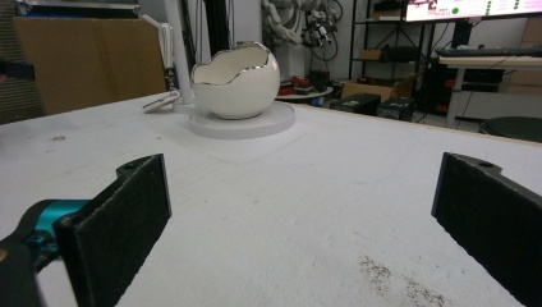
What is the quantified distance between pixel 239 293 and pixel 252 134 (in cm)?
24.4

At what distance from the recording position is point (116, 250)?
66mm

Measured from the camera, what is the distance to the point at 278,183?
10.37 inches

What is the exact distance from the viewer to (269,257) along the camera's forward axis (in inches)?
7.00

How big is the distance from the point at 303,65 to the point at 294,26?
484 mm

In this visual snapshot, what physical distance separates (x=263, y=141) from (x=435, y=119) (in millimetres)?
2377

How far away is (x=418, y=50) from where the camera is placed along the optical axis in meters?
2.52

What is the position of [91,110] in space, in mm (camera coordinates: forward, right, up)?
(565, -367, 87)

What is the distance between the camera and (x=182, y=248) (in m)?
0.19

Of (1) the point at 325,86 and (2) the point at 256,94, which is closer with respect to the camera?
(2) the point at 256,94

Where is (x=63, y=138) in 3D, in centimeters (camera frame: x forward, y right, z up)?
(40.9, -30.7, 2.1)

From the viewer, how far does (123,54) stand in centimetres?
135.1

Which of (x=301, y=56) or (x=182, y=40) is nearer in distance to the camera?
(x=182, y=40)

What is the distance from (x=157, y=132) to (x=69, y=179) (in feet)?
0.49

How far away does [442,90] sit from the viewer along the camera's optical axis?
232.5 centimetres

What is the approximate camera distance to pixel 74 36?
3.979ft

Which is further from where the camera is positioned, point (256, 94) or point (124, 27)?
point (124, 27)

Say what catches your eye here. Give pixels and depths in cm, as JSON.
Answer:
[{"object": "bowl", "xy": [235, 82], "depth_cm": 36.5}]
